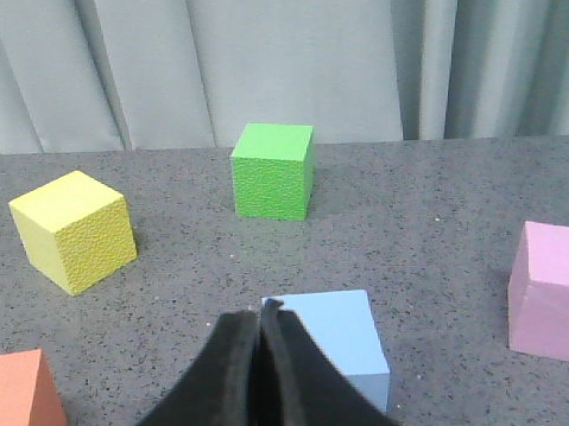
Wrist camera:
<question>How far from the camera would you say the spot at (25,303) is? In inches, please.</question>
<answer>About 16.6 in.</answer>
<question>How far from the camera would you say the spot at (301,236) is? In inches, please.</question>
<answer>About 18.9 in.</answer>
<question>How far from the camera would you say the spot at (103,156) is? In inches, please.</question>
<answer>About 23.8 in.</answer>
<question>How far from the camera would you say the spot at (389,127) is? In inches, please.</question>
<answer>About 23.8 in.</answer>
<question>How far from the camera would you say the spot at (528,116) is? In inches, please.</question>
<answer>About 25.4 in.</answer>
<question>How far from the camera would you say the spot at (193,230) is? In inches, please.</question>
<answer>About 19.3 in.</answer>
